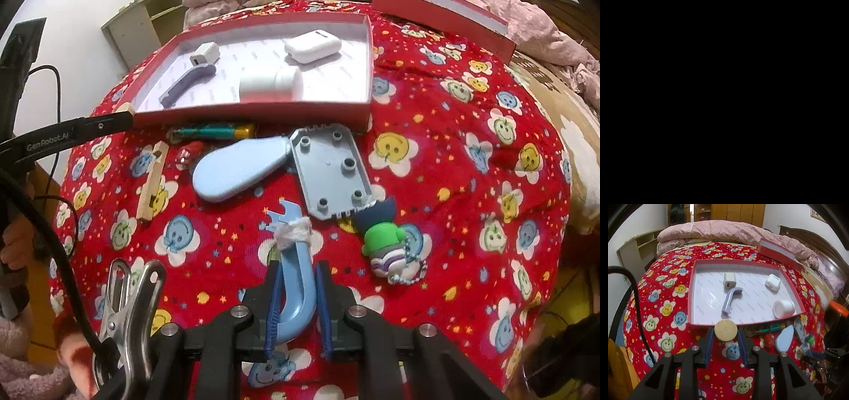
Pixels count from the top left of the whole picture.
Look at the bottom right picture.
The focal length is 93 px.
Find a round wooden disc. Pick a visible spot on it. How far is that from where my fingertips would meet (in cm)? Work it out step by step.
Where the fingertips would meet: pixel (724, 331), depth: about 13.1 cm
Round wooden disc: pixel (726, 329), depth: about 11.8 cm
Ahead = object depth - fingertip depth = 11.8 - 13.1 = -1.3 cm
Right of the fingertips: about 0.2 cm
Down from the fingertips: about -0.5 cm
Distance = sqrt(ahead^2 + right^2 + down^2) = sqrt((-1.3)^2 + 0.2^2 + (-0.5)^2) = 1.4 cm
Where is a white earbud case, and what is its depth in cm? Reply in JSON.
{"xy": [773, 282], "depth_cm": 21.9}
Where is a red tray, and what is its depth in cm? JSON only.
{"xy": [692, 288], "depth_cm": 18.3}
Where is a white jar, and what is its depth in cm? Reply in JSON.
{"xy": [783, 309], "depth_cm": 16.0}
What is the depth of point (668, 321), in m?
0.159
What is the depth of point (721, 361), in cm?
13.7
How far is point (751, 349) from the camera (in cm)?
7.4
